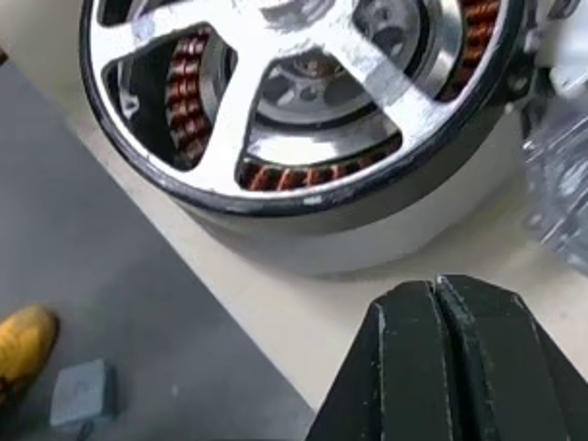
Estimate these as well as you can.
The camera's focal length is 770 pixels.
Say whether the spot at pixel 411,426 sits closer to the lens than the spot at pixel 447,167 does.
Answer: Yes
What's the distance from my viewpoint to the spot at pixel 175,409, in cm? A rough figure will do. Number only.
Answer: 90
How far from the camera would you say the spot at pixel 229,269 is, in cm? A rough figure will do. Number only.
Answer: 17
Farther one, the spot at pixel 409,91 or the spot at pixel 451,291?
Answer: spot at pixel 409,91
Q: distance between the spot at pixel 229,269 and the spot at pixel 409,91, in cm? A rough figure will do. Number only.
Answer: 6
